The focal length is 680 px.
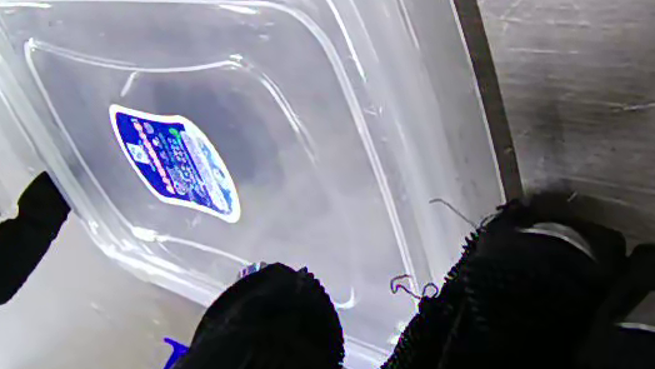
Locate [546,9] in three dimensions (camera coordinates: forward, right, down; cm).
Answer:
(11.0, 3.7, -2.9)

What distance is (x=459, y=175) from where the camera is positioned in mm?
147

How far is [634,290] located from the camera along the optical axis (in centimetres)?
9.4

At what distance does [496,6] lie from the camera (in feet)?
0.386

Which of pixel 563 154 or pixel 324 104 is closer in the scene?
pixel 563 154

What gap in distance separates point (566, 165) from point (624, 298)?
0.039 meters

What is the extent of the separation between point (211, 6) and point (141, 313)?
0.264m

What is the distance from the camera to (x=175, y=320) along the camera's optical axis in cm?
36.9

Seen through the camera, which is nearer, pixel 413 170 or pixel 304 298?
pixel 304 298

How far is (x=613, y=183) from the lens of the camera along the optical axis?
4.79 inches

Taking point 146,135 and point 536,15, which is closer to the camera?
point 536,15

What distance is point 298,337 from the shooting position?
0.355 feet

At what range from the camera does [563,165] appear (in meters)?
0.128

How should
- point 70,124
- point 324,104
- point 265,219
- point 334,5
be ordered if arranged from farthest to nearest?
point 70,124 > point 265,219 > point 324,104 > point 334,5

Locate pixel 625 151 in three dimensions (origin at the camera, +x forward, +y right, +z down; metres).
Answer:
(0.115, 0.053, -0.006)

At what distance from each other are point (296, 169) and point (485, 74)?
0.085 meters

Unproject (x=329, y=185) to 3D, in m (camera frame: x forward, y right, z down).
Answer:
(0.197, 0.001, 0.000)

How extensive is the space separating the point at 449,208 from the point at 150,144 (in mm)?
132

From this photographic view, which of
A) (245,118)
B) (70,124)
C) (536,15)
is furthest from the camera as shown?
(70,124)

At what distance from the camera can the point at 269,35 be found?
0.168m

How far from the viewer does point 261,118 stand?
0.641ft

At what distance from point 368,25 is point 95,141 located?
0.536ft

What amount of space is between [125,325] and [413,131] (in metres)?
0.332
